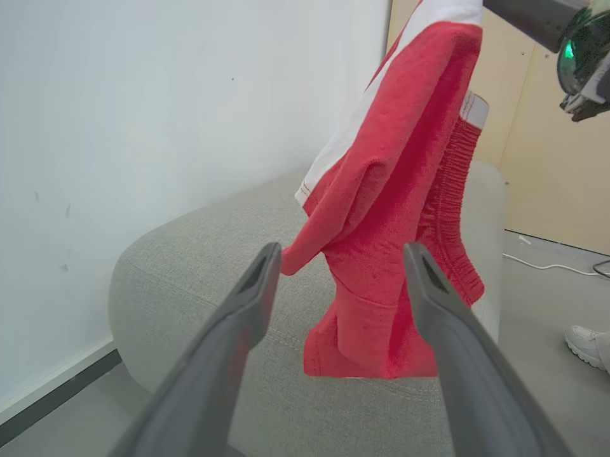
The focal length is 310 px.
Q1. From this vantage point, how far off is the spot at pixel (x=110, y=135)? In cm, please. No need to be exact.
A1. 56 cm.

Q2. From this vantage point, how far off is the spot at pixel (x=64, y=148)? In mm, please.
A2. 509 mm.

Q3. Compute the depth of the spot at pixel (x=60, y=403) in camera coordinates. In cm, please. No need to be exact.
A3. 57 cm.

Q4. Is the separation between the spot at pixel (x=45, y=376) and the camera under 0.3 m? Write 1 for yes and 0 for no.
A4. 0

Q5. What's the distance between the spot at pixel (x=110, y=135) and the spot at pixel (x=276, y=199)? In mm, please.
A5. 299 mm.

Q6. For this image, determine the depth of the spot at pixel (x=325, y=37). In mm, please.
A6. 979 mm.

